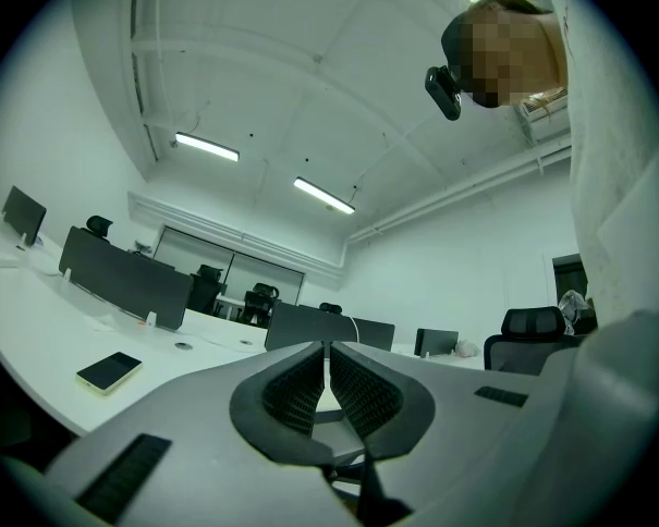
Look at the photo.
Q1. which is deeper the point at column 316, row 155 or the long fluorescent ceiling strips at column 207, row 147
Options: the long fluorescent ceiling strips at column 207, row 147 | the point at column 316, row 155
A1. the point at column 316, row 155

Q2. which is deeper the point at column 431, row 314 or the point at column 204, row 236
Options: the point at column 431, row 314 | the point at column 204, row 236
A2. the point at column 204, row 236

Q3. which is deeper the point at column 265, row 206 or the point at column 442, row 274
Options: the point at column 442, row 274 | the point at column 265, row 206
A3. the point at column 265, row 206

